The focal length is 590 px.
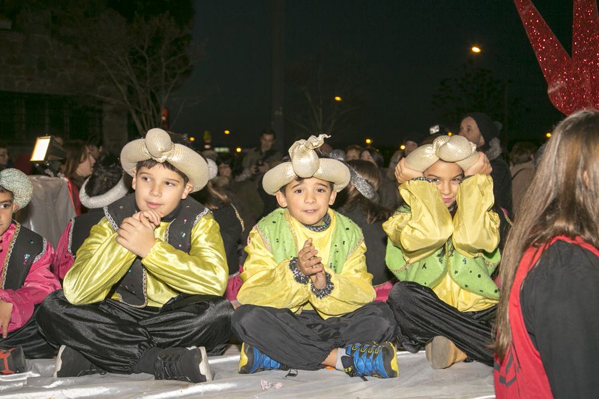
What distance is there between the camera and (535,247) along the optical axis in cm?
178

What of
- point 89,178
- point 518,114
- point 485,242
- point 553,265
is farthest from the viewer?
point 518,114

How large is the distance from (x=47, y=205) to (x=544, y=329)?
491 centimetres

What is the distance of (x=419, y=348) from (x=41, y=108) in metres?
14.5

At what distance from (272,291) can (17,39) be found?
46.9 ft

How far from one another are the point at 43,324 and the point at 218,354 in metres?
1.09

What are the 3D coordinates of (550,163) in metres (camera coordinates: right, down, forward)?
(0.77, -0.11, 1.81)

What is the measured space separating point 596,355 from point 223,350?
2735 mm

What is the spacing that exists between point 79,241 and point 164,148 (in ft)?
4.22

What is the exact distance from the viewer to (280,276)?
11.6ft

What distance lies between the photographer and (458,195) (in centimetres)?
357

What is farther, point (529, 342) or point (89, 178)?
point (89, 178)

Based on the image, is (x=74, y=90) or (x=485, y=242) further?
(x=74, y=90)

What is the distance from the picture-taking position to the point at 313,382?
3354mm

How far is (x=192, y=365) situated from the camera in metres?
3.32

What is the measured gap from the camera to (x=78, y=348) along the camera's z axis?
3.43 metres

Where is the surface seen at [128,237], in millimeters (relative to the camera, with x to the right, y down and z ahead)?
(-937, 206, 3234)

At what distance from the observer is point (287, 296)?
3514mm

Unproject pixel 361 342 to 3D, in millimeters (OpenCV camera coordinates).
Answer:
(374, 868, 3586)

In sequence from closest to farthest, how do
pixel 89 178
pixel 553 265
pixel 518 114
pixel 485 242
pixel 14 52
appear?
pixel 553 265 < pixel 485 242 < pixel 89 178 < pixel 14 52 < pixel 518 114

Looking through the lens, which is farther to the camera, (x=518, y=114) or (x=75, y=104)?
(x=518, y=114)

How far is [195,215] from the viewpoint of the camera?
3768 mm

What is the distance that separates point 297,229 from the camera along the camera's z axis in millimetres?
3811
